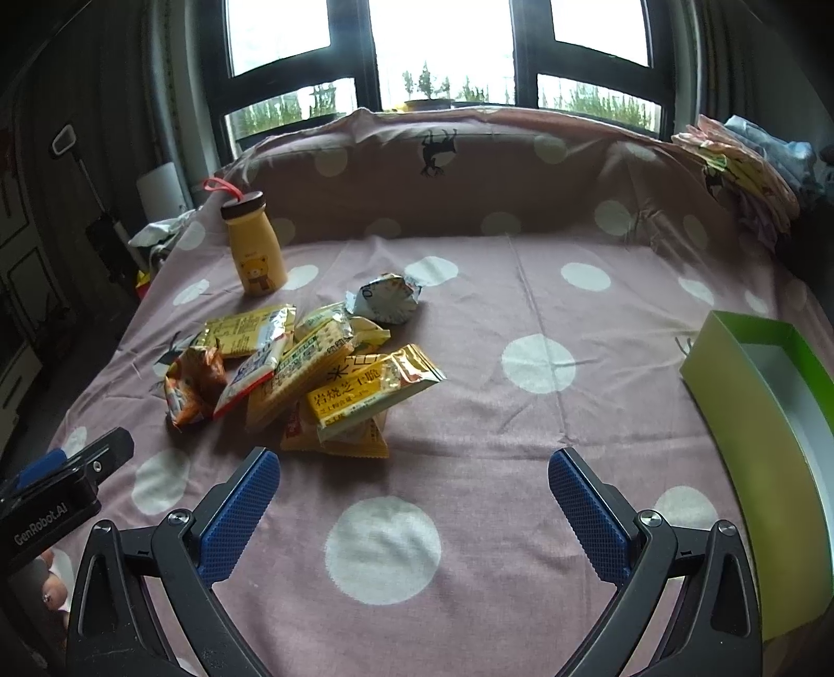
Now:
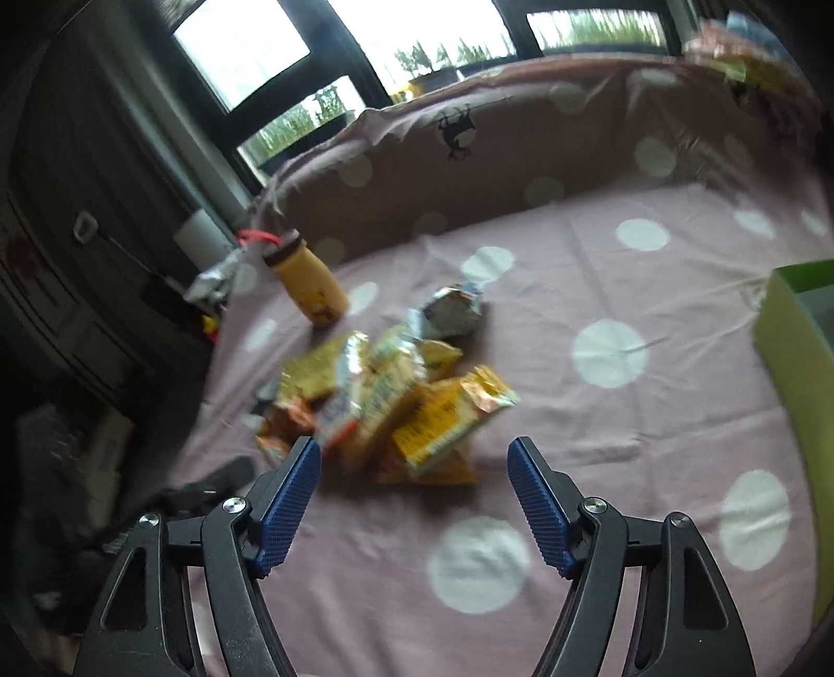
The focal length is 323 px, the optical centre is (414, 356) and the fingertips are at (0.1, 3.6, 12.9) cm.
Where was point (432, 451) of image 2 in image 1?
[348, 414]
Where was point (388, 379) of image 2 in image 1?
[315, 340]
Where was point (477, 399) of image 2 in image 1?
[403, 371]
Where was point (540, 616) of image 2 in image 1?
[454, 614]
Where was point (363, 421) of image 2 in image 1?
[278, 377]
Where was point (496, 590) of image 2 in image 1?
[402, 580]
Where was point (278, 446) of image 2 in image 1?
[183, 390]
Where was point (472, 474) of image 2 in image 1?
[386, 451]
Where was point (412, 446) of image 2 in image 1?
[327, 407]
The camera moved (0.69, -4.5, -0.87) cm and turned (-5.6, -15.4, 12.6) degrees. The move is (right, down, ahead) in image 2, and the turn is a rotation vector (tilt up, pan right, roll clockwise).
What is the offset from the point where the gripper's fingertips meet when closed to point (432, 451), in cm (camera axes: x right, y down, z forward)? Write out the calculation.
Match in image 1: (348, 414)
Lens distortion: small
Without the rotation = (348, 414) rotated by (5.6, 15.4, -12.6) degrees = (446, 385)
Disparity in y = 385 - 451 = -66 px
Pixels from centre = 385 - 356 = 29 px
Depth = (focal length * move down - pixels from centre * move ahead) / disparity = (323 * (-4.5) - 29 * (-0.87)) / (-66) = (-1453.5 - (-25.23)) / (-66) = -1428.27 / (-66) = 21.6 cm
Right of the camera ~ 1.3 cm
Down from the camera ~ 6.6 cm
Offset = (right, down, depth) - fingertips = (1.3, 6.6, 21.6) - (0.1, 3.6, 12.9) = (1.2, 3.0, 8.7) cm
Between the fingers? no
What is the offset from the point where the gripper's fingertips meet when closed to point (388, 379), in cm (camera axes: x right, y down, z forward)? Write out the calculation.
Match in image 1: (315, 340)
Lens distortion: small
Without the rotation = (315, 340) rotated by (5.6, 15.4, -12.6) degrees = (399, 322)
Disparity in y = 322 - 379 = -57 px
Pixels from centre = 322 - 356 = -34 px
Depth = (focal length * move down - pixels from centre * move ahead) / disparity = (323 * (-4.5) - (-34) * (-0.87)) / (-57) = (-1453.5 - 29.58) / (-57) = -1483.08 / (-57) = 26.0 cm
Right of the camera = (x - centre x) * depth / focal length = (388 - 414) * 26.0 / 323 = -2.1 cm
Down from the camera = (y - centre y) * depth / focal length = (379 - 356) * 26.0 / 323 = 1.9 cm
Offset = (right, down, depth) - fingertips = (-2.1, 1.9, 26.0) - (0.1, 3.6, 12.9) = (-2.2, -1.7, 13.1) cm
Between the fingers? no
